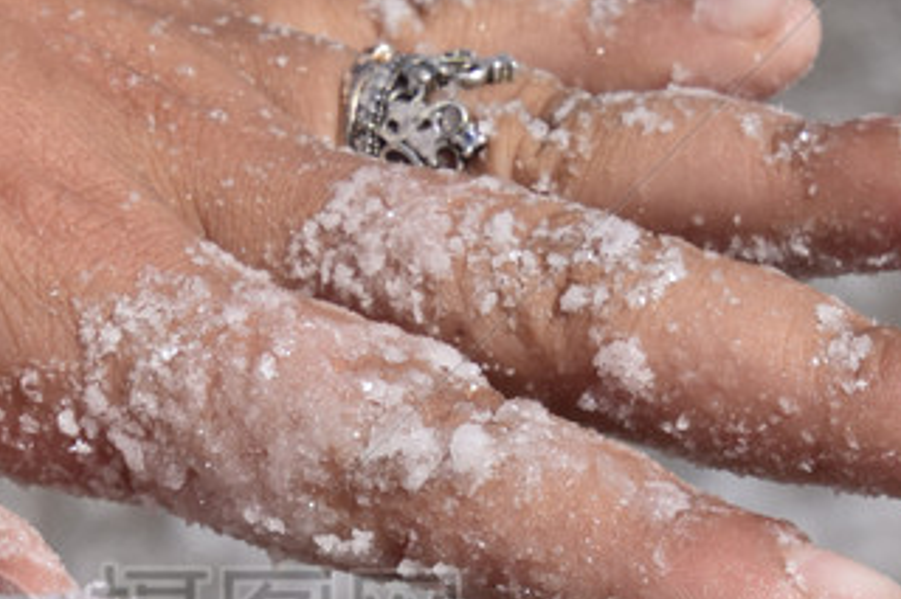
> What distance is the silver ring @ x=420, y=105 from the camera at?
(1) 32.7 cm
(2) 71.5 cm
1
